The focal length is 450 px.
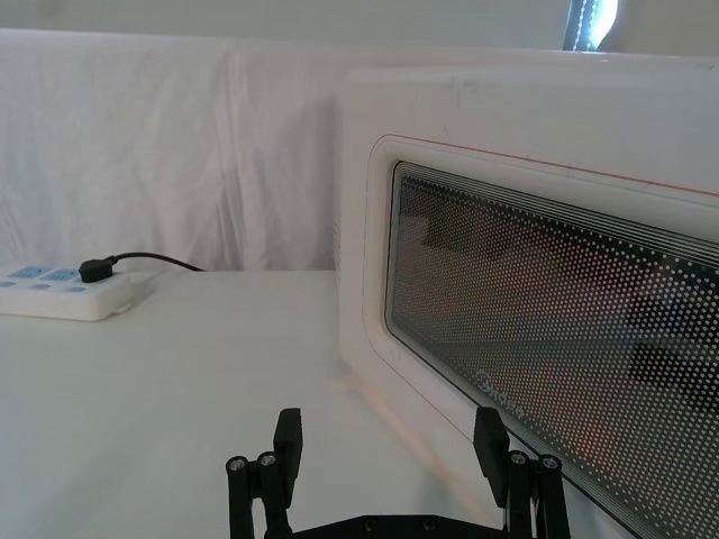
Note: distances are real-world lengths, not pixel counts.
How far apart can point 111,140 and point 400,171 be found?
0.492 meters

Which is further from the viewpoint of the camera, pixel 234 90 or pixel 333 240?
pixel 333 240

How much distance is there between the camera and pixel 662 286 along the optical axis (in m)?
0.162

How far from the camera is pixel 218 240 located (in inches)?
26.22

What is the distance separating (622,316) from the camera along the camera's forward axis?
0.582 ft

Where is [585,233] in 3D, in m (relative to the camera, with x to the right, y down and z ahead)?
(0.092, -0.015, 0.184)

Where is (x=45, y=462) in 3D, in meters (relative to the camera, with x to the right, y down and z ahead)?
(-0.210, 0.127, 0.291)

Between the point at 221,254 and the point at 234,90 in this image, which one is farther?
the point at 221,254

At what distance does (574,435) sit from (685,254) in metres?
0.097

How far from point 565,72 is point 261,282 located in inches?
18.59

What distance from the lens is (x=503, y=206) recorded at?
21.8cm

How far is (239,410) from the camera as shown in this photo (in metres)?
0.345

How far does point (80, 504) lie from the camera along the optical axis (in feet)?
0.858

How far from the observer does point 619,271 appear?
0.175 m

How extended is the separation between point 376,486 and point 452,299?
0.422 ft

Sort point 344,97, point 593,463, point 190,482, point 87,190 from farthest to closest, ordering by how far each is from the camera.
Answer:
1. point 87,190
2. point 344,97
3. point 190,482
4. point 593,463

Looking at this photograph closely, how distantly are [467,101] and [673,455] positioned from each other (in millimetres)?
175

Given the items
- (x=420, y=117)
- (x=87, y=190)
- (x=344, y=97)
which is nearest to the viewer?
(x=420, y=117)

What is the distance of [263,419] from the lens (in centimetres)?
33.7

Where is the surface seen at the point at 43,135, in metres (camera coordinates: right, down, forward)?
(-0.425, -0.178, 0.585)

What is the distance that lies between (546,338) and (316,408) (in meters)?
0.201

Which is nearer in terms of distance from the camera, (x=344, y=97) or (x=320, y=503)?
(x=320, y=503)

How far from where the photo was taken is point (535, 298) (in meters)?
0.214
